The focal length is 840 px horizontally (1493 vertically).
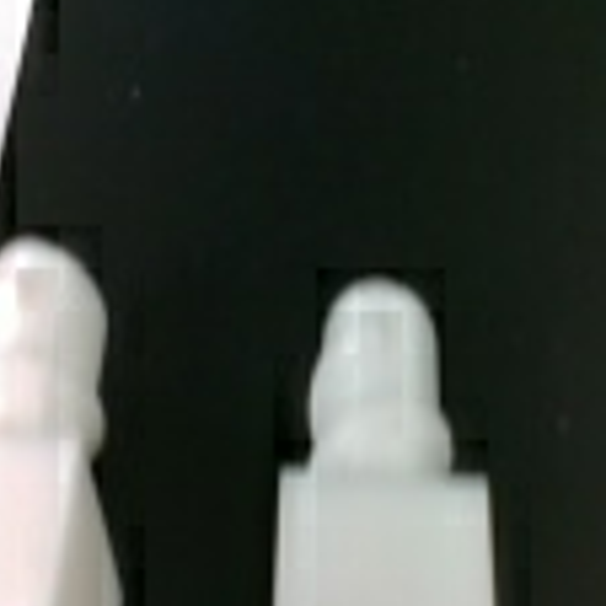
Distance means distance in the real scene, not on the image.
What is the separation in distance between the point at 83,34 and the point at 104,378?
0.185ft

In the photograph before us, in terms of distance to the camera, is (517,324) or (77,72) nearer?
(517,324)

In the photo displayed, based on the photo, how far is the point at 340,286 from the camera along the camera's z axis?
17.3 centimetres

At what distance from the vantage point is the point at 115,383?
0.17m

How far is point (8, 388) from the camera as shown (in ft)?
0.44

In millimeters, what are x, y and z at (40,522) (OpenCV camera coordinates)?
(-38, 18, 122)

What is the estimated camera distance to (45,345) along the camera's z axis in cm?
14.0

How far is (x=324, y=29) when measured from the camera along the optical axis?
20.0 cm

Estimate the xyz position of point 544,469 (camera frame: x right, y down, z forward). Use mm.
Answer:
(45, 18, 157)

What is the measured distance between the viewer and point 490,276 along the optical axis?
0.17 m

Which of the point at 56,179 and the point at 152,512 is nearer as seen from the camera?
the point at 152,512

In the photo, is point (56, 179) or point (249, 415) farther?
point (56, 179)

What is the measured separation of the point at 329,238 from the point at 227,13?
4.6 centimetres

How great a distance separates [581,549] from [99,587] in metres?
0.08

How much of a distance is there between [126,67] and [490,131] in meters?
0.08

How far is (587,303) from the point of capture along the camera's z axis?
17.0cm

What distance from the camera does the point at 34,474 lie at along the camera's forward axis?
125 millimetres

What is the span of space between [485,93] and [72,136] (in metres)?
0.09

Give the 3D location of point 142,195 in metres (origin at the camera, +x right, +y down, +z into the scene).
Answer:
(-0.034, -0.013, 0.183)

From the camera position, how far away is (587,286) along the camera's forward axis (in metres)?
0.17

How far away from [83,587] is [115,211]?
0.06 meters
